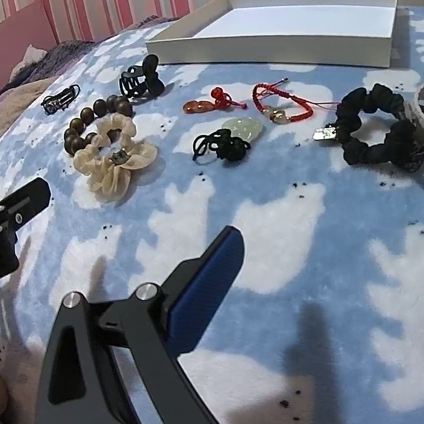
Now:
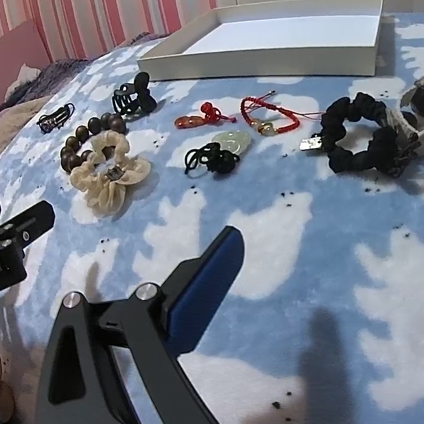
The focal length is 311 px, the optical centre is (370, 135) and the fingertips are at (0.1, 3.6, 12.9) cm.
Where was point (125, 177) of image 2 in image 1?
[130, 162]
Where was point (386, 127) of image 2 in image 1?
[404, 121]
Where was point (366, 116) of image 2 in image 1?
[382, 108]
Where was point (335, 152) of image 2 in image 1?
[349, 143]
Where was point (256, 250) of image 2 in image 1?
[265, 244]
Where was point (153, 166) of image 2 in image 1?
[159, 151]
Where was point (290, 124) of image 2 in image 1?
[303, 113]
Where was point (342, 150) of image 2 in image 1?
[357, 142]
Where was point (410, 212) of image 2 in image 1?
out of view
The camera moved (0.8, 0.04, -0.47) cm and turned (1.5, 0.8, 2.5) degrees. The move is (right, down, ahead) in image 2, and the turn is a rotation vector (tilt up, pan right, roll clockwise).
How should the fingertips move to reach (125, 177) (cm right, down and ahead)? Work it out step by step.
In image 1: (130, 162)
Lens distortion: too large to triangulate
Depth: about 19.0 cm
Right of the camera: about -19.7 cm
Down from the camera: about 3.4 cm
Offset = (right, down, depth) - fingertips = (-19.7, 3.4, 19.0) - (0.1, 3.6, 12.9) = (-19.8, -0.2, 6.1) cm
Between the fingers? no
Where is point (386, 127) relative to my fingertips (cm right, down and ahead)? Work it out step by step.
In image 1: (404, 121)
Lens distortion: small
With the camera's turn undone = (404, 121) rotated by (-1.5, -0.8, -2.5) degrees = (399, 128)
Parallax in x = 399 - 386 = 13 px
Pixels from centre = 399 - 370 = 29 px
Depth = (focal length * move right - pixels from centre * move ahead) / parallax = (311 * 0.8 - 29 * (-0.47)) / 13 = (248.8 - (-13.63)) / 13 = 262.43 / 13 = 20.2 cm
Right of the camera = (x - centre x) * depth / focal length = (386 - 370) * 20.2 / 311 = 1.0 cm
Down from the camera = (y - centre y) * depth / focal length = (127 - 135) * 20.2 / 311 = -0.5 cm
Offset = (right, down, depth) - fingertips = (1.0, -0.5, 20.2) - (0.1, 3.6, 12.9) = (0.9, -4.1, 7.3) cm
Between the fingers? no
